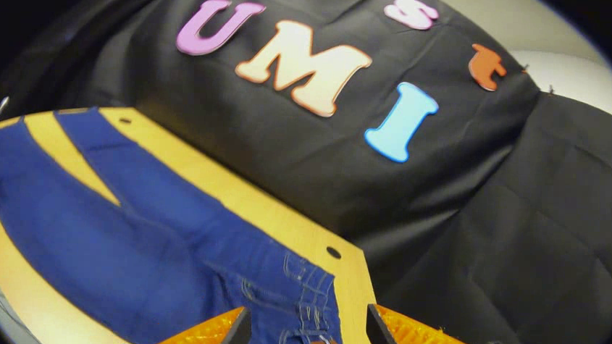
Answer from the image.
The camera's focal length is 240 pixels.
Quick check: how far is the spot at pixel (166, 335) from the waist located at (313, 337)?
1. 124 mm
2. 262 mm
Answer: 2
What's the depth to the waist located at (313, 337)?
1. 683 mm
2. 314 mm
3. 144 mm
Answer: 2
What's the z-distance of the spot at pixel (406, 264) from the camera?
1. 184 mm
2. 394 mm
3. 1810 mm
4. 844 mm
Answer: 4
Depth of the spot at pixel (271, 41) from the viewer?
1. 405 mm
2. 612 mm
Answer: 2
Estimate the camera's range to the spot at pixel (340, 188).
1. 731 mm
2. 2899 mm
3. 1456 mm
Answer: 1
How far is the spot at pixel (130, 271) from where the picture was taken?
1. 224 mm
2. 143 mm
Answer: 1
